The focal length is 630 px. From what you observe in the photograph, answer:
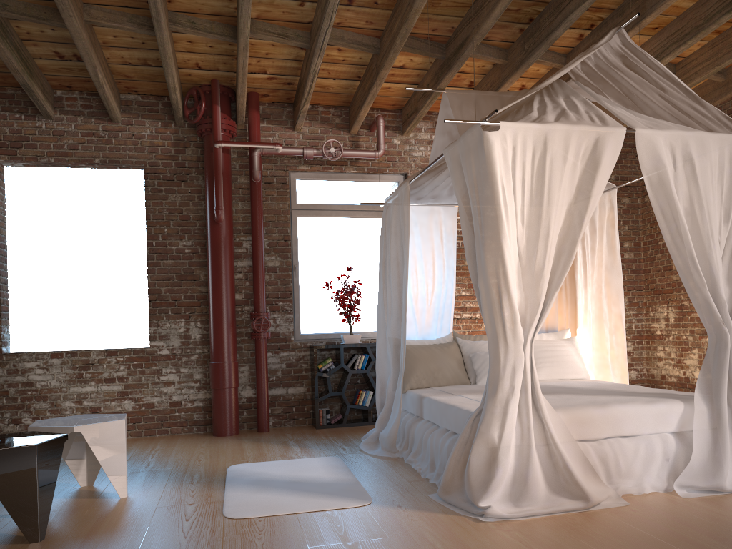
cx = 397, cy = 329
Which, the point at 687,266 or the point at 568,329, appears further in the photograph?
the point at 568,329

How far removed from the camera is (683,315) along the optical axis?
7.02 m

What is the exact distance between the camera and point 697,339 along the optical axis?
681cm

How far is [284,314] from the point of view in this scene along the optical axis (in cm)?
657

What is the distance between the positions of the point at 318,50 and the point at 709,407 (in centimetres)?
382

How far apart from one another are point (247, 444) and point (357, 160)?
3.19 m

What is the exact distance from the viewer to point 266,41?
528cm

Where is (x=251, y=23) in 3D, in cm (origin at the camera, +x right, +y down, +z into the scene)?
(-115, -239, 493)

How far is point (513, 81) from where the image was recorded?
565 centimetres

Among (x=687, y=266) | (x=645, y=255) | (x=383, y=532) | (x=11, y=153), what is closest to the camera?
(x=383, y=532)

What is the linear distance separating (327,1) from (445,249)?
7.35ft

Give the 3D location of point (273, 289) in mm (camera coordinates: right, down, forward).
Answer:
(-1287, -406, 6538)

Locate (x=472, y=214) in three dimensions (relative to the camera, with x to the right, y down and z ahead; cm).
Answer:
(43, -66, 362)

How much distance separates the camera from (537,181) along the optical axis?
3.47 meters

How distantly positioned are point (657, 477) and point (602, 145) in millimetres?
1949

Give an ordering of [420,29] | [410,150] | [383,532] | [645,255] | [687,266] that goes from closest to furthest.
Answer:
[383,532] → [687,266] → [420,29] → [410,150] → [645,255]

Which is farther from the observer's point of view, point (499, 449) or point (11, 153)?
point (11, 153)

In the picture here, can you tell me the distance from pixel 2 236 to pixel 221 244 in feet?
6.77

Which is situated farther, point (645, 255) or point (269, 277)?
point (645, 255)

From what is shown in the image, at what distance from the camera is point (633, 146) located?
7649 millimetres

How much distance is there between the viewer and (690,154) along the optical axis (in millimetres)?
3680

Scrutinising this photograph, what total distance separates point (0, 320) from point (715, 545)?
19.9ft

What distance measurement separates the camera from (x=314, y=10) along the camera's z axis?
4.85 meters
